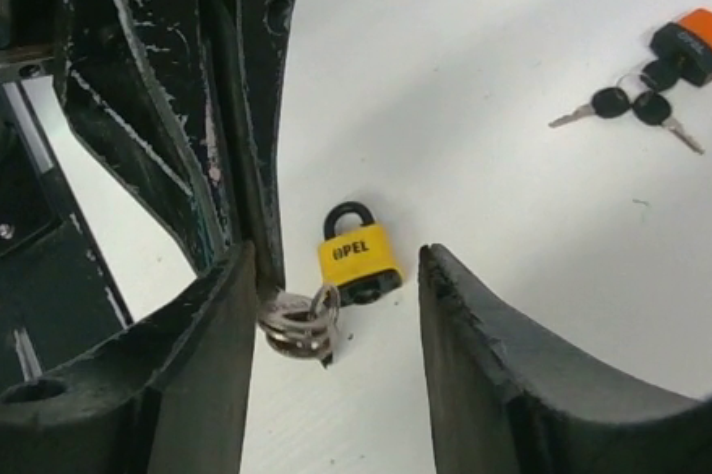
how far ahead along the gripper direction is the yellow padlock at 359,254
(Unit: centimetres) 14.9 centimetres.
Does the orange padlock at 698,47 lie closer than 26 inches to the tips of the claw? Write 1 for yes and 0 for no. 1
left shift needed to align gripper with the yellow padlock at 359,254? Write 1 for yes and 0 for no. 0
